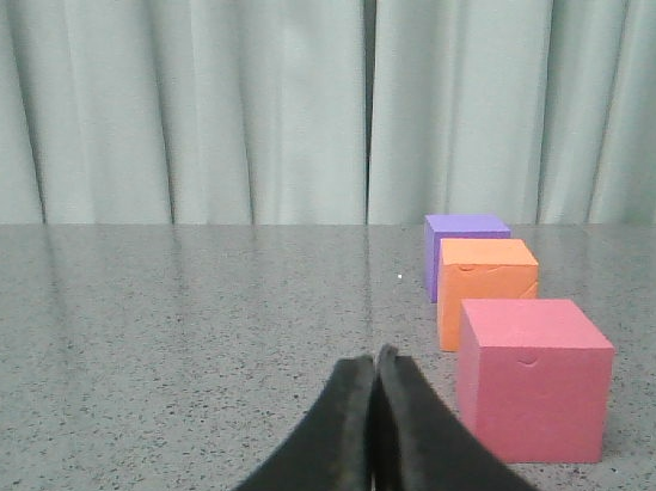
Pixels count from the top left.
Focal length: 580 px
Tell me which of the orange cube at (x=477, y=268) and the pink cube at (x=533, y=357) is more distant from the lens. orange cube
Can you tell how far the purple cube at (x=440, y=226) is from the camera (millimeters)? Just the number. 478
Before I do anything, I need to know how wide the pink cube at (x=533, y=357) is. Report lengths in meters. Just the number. 0.075
